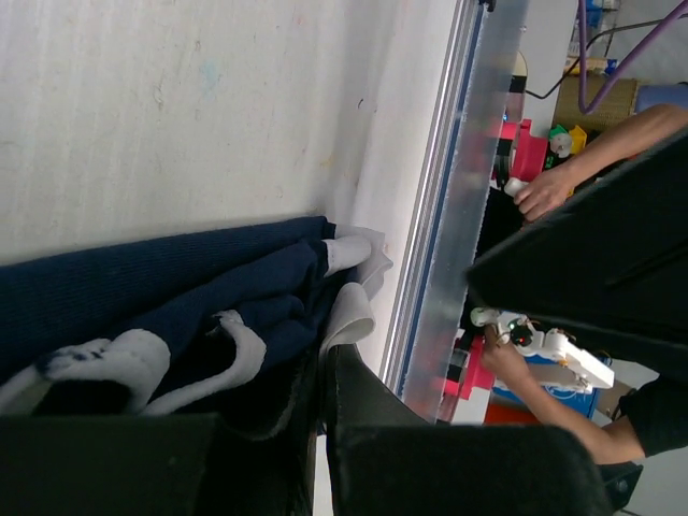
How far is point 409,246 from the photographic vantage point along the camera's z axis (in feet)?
0.936

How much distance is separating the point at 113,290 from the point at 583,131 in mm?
2371

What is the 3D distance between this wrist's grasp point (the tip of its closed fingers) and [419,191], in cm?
16.1

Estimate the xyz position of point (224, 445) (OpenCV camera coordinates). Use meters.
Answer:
(-0.013, 0.018, 0.041)

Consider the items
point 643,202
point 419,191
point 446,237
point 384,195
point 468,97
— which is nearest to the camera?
point 643,202

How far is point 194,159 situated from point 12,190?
34mm

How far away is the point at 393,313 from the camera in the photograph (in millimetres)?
288

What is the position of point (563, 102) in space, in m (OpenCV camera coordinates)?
(1.101, -0.822, 2.148)

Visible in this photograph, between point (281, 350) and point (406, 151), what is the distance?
0.548 ft

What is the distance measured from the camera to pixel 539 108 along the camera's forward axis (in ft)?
6.829

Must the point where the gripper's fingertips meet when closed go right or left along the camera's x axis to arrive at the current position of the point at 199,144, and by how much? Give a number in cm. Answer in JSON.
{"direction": "left", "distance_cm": 2.2}

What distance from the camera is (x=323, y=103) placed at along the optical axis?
129mm

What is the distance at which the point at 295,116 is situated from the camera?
11.5 centimetres

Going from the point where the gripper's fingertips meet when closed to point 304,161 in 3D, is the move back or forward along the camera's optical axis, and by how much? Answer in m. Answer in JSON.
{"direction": "back", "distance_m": 0.022}

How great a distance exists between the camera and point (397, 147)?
0.705ft

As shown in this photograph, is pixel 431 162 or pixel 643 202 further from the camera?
pixel 431 162

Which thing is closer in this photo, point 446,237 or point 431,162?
point 431,162

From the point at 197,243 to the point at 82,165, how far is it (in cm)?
2.6

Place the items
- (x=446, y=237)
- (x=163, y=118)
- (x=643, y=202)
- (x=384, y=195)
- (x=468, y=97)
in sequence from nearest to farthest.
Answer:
(x=163, y=118)
(x=643, y=202)
(x=384, y=195)
(x=468, y=97)
(x=446, y=237)

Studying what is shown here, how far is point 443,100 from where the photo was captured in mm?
286

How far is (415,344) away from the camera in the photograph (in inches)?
14.05

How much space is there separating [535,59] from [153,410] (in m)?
2.542

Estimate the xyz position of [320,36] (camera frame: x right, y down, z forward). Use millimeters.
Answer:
(-9, -64, 119)

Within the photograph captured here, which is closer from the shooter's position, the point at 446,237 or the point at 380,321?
the point at 380,321

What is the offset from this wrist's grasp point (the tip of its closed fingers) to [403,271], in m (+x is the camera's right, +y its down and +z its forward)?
(0.044, -0.018, 0.138)

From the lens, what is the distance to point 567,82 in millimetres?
2167

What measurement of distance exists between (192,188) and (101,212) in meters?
0.021
